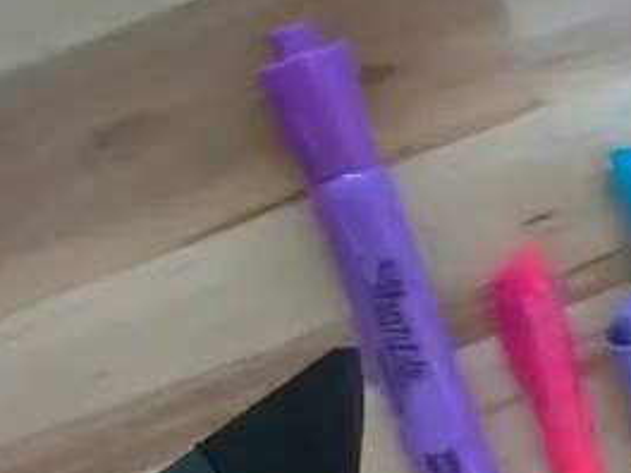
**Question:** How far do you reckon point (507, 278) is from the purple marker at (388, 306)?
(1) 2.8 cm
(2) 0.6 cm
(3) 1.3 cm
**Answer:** 1

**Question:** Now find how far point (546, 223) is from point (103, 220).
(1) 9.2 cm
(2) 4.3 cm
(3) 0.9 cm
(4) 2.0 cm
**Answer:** 1

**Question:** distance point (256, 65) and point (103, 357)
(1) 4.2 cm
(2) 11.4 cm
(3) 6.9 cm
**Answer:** 3

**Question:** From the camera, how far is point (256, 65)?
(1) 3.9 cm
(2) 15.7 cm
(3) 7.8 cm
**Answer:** 2

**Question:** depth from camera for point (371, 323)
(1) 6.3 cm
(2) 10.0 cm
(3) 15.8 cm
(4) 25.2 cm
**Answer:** 3

